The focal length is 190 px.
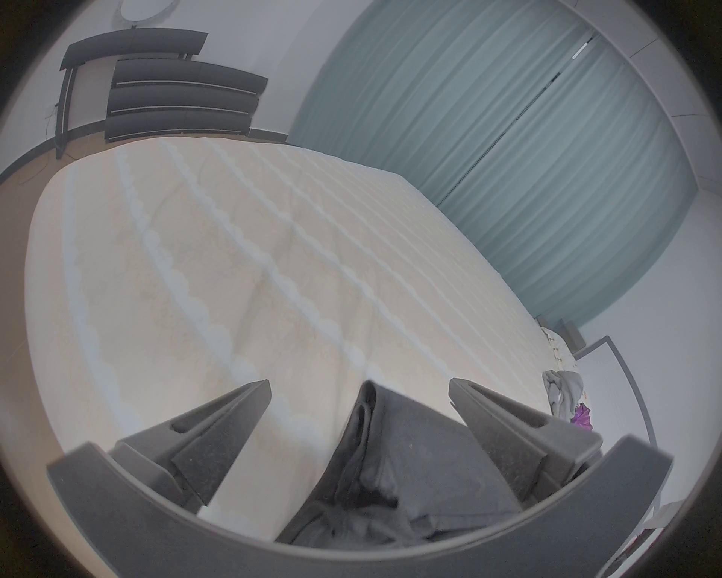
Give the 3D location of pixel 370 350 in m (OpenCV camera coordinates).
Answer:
(0.010, 0.060, 0.184)

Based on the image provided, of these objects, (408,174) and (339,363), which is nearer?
(339,363)

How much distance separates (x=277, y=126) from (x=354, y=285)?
2.109 m

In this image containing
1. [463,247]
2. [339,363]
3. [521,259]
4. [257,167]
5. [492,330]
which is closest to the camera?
[339,363]

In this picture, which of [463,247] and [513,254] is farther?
[513,254]

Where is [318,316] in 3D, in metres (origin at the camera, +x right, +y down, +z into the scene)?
(-0.038, 0.025, 0.174)

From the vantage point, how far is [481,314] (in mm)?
425

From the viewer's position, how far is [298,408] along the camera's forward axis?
11.8cm

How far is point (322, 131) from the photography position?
147.5 cm

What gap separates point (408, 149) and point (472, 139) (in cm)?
48.2

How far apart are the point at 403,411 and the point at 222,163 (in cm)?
38.6

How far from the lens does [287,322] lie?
0.153 metres

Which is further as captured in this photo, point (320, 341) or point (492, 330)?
point (492, 330)

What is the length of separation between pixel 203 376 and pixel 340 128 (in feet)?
6.451

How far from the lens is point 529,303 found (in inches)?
52.08

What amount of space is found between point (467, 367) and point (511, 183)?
1.480 metres

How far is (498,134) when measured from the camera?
0.939 m

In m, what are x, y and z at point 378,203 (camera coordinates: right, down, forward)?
(0.046, -0.222, 0.477)

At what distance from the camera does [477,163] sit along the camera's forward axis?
3.623ft

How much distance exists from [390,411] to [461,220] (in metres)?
1.540

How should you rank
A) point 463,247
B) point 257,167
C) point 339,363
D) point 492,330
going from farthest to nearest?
point 463,247
point 492,330
point 257,167
point 339,363

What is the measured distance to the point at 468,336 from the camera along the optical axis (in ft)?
1.042

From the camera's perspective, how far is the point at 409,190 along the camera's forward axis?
963mm
